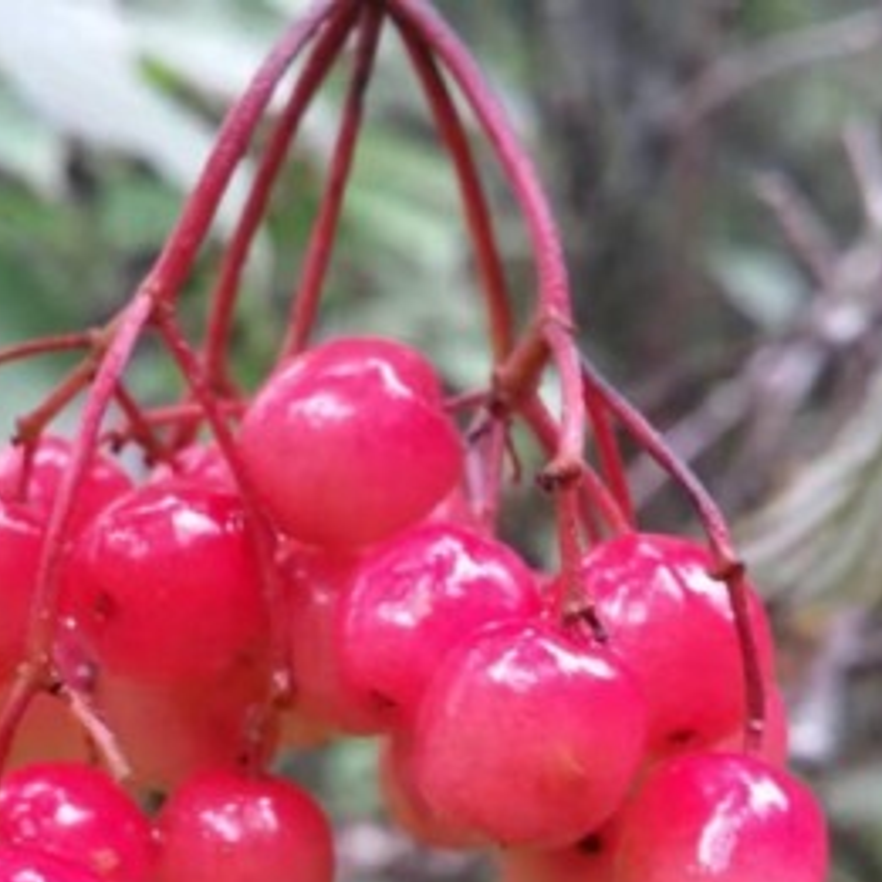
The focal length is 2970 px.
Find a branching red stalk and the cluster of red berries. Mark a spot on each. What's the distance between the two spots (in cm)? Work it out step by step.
Branching red stalk: at (714, 542), depth ~ 10.8 cm
Cluster of red berries: at (268, 664), depth ~ 11.5 cm
Difference across the image ~ 1.7 cm
Depth difference = 11.5 - 10.8 = 0.7 cm
Total distance = sqrt(difference across the image**2 + depth difference**2) = sqrt(1.7**2 + 0.7**2) = 1.8 cm
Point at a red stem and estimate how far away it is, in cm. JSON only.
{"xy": [468, 190], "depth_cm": 12.0}
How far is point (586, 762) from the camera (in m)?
0.10
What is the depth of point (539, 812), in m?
0.10
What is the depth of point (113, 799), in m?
0.11
